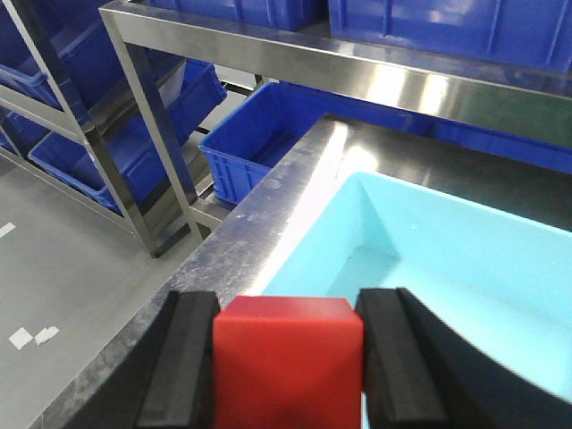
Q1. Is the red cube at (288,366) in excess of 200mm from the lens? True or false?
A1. false

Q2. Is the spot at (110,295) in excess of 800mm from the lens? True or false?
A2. true

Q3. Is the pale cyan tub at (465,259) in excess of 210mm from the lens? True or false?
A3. true

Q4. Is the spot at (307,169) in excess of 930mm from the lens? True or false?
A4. false

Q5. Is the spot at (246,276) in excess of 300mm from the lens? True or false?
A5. true

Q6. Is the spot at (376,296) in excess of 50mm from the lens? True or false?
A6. true

